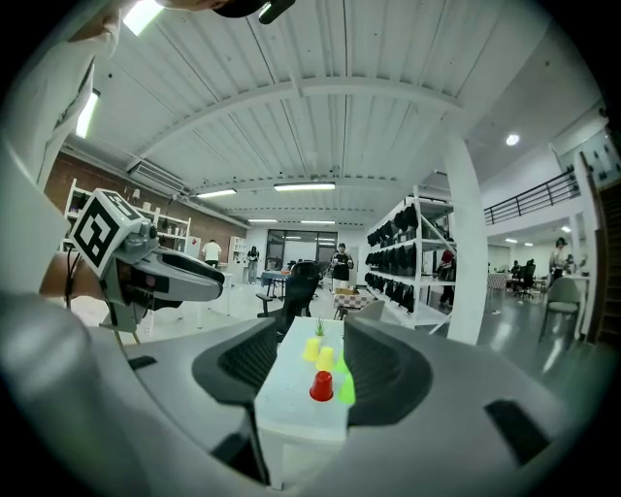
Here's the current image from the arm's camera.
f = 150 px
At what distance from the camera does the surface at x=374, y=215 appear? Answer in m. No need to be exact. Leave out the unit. 4.5
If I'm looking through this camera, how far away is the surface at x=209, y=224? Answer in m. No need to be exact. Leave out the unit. 4.6
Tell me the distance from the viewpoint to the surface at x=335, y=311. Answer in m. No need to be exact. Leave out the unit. 3.4
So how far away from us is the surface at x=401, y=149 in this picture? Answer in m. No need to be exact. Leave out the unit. 1.8
